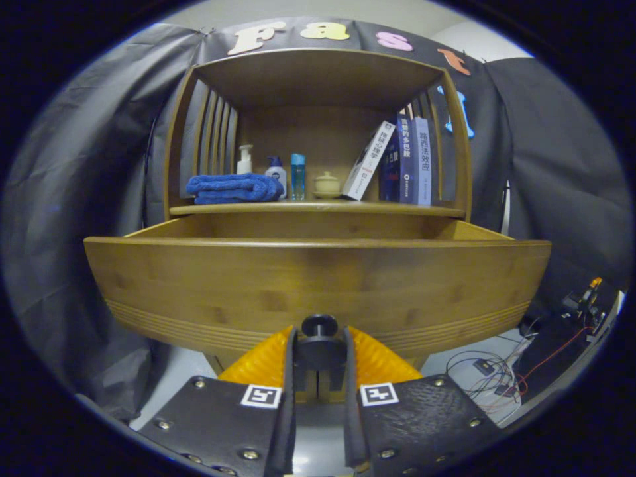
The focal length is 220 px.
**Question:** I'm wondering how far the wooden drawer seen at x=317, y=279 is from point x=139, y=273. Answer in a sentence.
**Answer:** The distance is about 17.3 centimeters.

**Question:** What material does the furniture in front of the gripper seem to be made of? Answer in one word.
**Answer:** Wood

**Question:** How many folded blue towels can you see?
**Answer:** There is one folded blue towel.

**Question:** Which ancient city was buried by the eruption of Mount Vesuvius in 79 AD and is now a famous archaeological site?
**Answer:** Pompeii was the Roman city buried by the eruption.

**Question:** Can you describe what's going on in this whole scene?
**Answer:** A gripper with black and orange fingers is at the knob of a wide drawer that has been pulled open. Above the drawer, a shelf holds a blue towel, some bottles, a small lidded pot and several books. Dark fabric hangs behind it all, with colourful letters along the top.

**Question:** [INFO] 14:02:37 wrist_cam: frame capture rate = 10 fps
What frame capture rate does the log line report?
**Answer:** 10 fps

